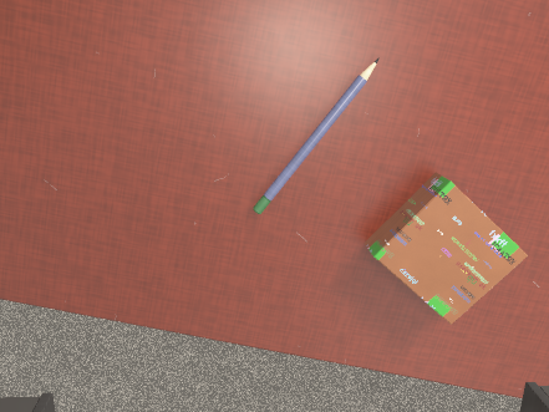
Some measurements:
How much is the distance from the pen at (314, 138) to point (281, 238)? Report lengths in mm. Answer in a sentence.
The pen at (314, 138) and point (281, 238) sit about 82 mm from each other.
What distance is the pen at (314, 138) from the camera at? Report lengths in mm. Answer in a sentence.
From the viewpoint of this photo, the pen at (314, 138) is 398 mm away.
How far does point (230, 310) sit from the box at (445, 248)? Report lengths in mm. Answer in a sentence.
The estimated distance from point (230, 310) to the box at (445, 248) is 172 mm.
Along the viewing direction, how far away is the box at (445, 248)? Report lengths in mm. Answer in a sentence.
The range from the camera to the box at (445, 248) is 402 mm.
